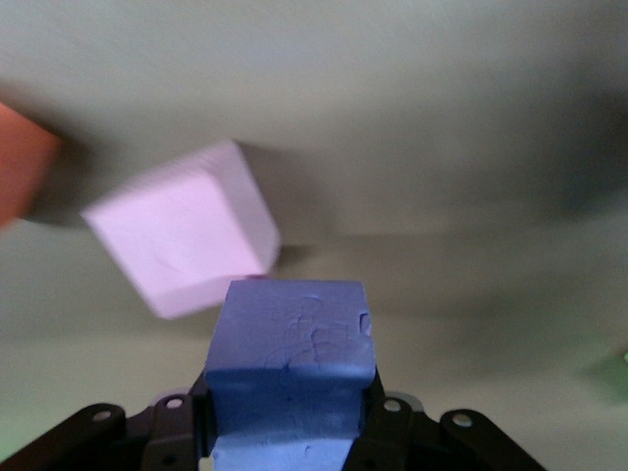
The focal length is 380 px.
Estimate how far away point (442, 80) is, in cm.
20.0
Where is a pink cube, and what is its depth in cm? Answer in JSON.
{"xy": [188, 230], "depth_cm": 16.7}
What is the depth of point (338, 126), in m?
0.209
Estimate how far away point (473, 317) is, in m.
0.271
